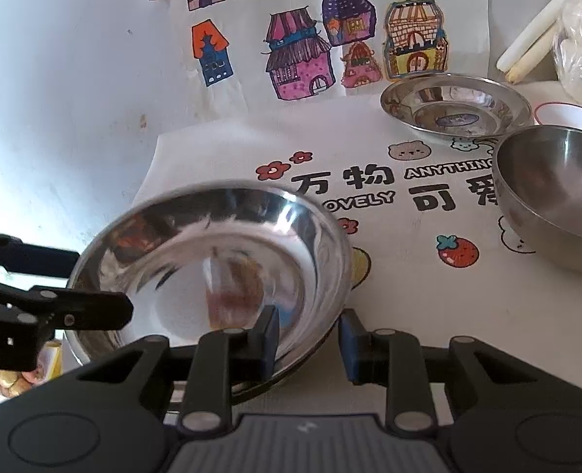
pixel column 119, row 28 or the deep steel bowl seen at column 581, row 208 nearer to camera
The deep steel bowl seen at column 581, row 208.
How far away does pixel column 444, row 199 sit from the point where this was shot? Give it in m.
0.248 meters.
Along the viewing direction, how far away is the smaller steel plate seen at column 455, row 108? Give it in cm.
34.7 centimeters.
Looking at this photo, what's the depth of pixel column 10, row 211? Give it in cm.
52.9 centimeters.
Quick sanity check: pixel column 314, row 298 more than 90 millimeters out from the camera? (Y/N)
Y.
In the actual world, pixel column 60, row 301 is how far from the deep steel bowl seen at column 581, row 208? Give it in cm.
29.5 centimeters.
